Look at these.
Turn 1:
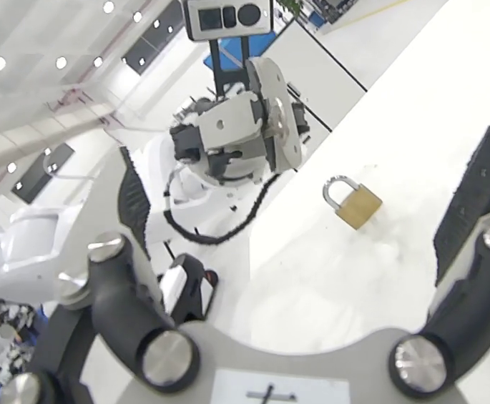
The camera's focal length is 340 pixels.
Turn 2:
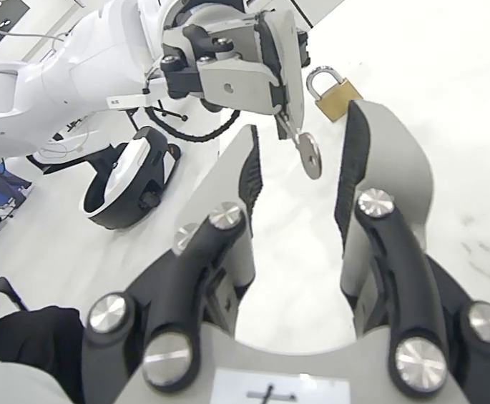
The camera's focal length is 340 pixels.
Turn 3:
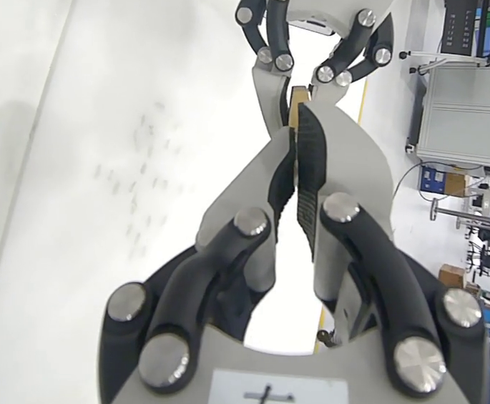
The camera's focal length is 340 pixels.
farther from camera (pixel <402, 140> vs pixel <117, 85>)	pixel <402, 140>
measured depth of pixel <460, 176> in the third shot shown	347.8 cm
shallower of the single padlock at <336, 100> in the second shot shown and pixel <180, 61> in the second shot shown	pixel <180, 61> in the second shot shown
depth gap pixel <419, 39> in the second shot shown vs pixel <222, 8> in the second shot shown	11.1 cm
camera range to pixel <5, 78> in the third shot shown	19.5 cm
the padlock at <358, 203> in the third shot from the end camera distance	37.4 cm
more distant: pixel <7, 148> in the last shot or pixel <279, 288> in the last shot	pixel <279, 288> in the last shot
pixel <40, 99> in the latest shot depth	21.1 cm
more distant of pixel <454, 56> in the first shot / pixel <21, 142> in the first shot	pixel <21, 142> in the first shot
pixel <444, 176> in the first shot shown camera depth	30.2 cm
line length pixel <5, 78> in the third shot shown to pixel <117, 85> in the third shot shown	6.8 cm
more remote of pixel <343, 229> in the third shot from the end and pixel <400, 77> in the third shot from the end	pixel <400, 77> in the third shot from the end
